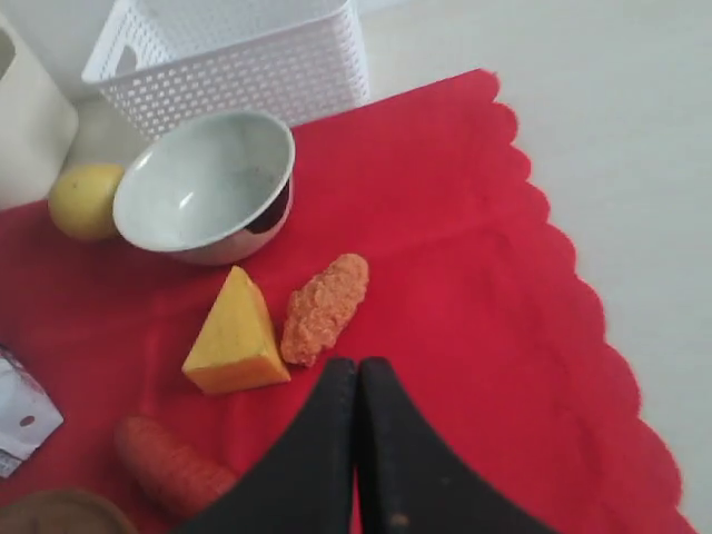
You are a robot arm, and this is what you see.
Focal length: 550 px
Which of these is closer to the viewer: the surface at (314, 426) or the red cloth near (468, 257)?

The surface at (314, 426)

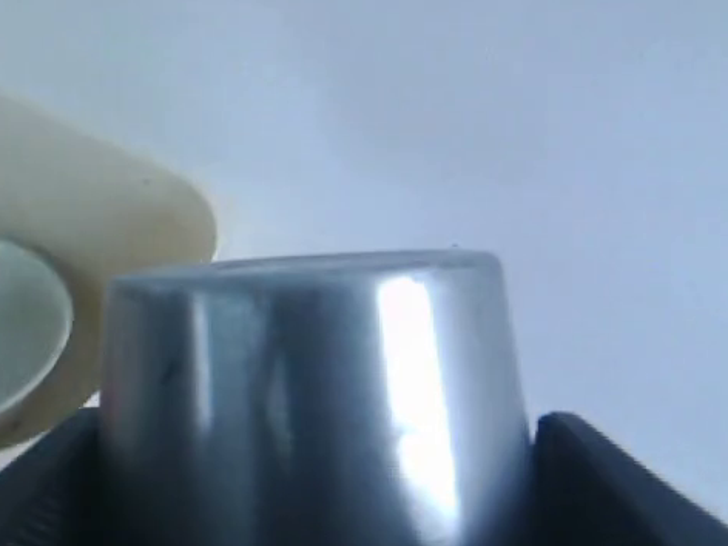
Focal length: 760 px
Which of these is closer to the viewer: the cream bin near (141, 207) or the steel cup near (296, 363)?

The steel cup

